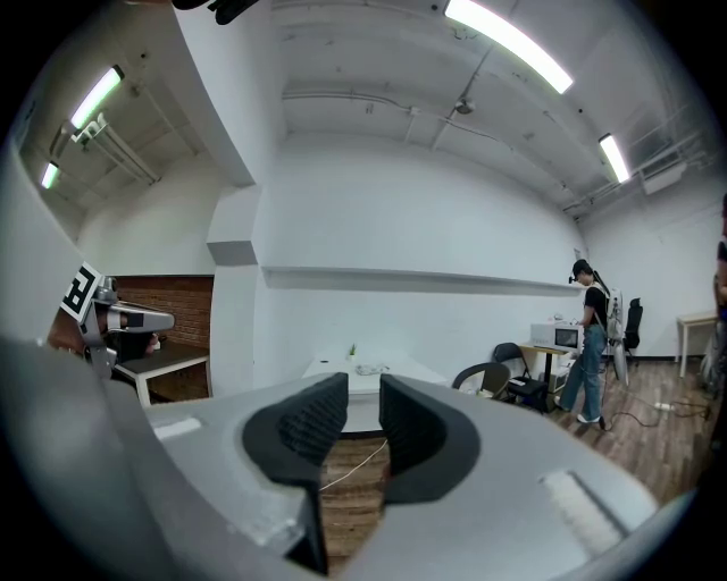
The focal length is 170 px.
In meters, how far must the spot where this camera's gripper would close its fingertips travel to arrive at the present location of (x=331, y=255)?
1.281

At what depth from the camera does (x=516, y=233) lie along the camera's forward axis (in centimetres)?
167.0

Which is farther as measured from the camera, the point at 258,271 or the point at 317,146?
the point at 317,146

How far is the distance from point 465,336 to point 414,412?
181.5 centimetres

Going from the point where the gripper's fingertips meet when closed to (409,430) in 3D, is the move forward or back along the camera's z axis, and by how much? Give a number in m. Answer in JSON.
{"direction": "back", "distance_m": 0.034}

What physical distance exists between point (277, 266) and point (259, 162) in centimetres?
92.7

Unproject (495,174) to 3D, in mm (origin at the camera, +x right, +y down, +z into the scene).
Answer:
(1878, -1663, 1801)

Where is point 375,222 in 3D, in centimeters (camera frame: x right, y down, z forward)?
(9.8, -58.2, 141.3)

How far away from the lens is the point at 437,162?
5.433 ft

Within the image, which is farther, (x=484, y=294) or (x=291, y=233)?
(x=484, y=294)

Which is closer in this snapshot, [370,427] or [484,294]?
[370,427]

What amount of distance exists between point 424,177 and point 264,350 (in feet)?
7.501

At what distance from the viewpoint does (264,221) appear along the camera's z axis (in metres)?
1.239

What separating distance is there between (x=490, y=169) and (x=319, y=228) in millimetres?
2507

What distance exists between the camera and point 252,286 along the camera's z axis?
46.53 inches

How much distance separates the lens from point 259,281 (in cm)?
123.3

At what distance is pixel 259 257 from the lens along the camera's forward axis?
4.001 ft

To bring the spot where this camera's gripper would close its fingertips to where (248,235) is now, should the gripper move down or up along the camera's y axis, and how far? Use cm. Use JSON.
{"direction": "up", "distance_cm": 45.5}

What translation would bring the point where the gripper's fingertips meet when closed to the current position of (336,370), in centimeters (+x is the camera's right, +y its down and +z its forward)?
(-17.5, 48.3, 97.2)

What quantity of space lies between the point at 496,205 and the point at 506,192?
445 millimetres

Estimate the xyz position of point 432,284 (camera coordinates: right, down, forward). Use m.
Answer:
(0.651, -0.060, 1.572)

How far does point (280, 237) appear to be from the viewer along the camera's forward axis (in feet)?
4.231

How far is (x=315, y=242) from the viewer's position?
1320 millimetres

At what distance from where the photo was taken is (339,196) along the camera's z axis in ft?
4.623

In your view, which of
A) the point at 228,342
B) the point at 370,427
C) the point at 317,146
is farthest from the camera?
the point at 317,146

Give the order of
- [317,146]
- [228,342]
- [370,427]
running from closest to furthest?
1. [228,342]
2. [370,427]
3. [317,146]

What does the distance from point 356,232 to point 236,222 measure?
3.122 ft
